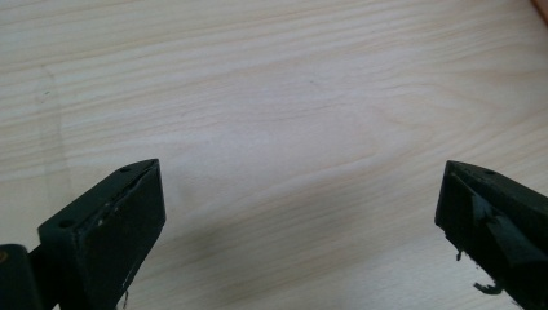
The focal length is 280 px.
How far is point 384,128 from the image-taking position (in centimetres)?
13.9

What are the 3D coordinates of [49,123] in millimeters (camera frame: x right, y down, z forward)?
(-105, -15, 131)

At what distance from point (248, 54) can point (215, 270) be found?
0.346ft

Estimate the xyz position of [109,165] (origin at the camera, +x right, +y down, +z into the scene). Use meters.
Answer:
(-0.075, 0.005, 0.127)

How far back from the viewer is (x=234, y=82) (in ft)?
0.465

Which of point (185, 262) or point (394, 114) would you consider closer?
point (185, 262)

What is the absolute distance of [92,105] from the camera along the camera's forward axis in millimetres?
134

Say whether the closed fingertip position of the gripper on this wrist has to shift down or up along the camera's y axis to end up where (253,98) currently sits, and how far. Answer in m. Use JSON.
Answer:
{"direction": "up", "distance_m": 0.036}

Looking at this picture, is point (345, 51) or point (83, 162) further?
point (345, 51)

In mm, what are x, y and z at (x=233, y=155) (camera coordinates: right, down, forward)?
(-19, 0, 132)

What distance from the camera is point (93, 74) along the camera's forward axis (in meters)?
0.139

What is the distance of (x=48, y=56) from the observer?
0.140m

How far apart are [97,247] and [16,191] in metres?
0.097

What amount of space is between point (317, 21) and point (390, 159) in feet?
0.277

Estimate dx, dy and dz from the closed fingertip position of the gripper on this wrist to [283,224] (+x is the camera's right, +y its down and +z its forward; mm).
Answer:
(-5, 23, 11)

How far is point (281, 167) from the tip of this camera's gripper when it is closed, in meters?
0.019

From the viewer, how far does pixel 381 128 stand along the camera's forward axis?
5.47 inches

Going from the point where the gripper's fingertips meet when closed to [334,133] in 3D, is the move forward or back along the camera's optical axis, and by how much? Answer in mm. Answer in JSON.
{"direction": "forward", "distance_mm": 24}

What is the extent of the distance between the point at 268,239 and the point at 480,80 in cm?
13.9

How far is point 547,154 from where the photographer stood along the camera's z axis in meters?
0.139

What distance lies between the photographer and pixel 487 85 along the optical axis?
0.486ft

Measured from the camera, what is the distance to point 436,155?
0.448 ft

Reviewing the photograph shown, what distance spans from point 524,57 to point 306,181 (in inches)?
5.58

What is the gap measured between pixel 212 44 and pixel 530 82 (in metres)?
0.171
